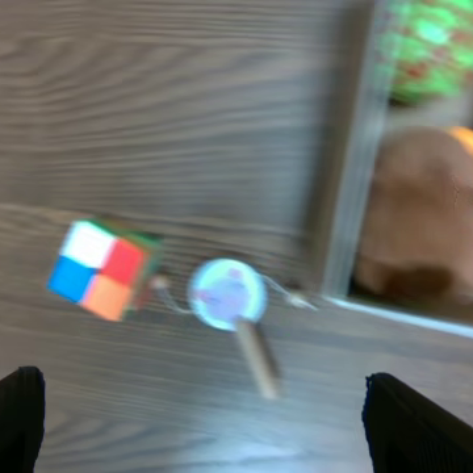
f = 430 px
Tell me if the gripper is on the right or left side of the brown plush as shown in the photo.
left

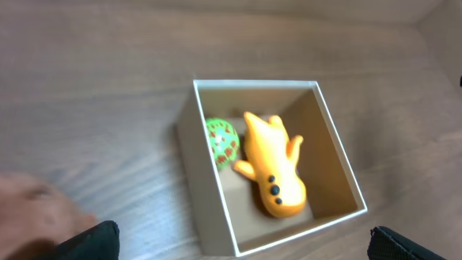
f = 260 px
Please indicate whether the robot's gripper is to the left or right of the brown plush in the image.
right

